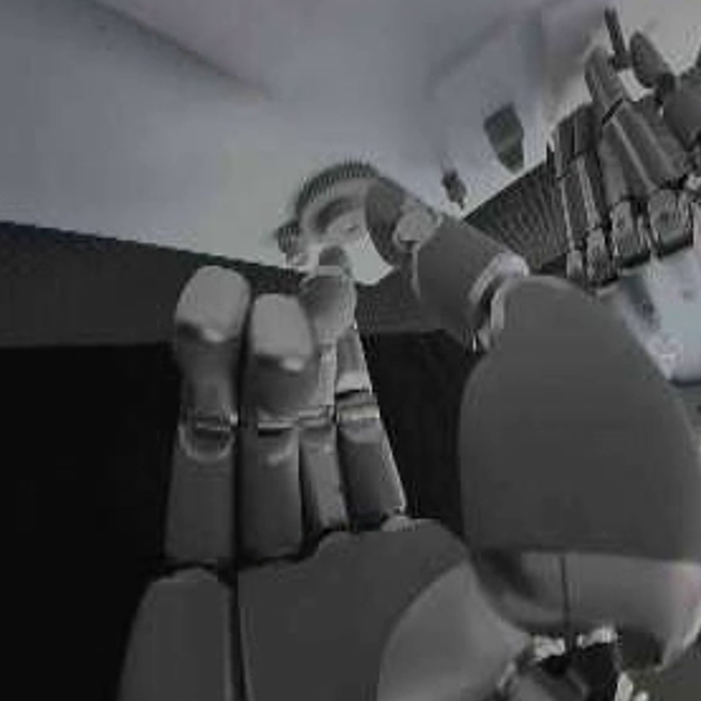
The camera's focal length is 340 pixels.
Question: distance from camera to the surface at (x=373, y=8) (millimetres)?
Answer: 111 mm

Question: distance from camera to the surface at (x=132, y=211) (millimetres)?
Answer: 159 mm

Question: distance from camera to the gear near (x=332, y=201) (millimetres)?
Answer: 201 mm

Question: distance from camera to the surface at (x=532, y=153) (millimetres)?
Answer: 240 mm

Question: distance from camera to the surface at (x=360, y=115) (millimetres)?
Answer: 163 mm

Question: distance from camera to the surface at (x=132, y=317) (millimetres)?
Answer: 245 mm

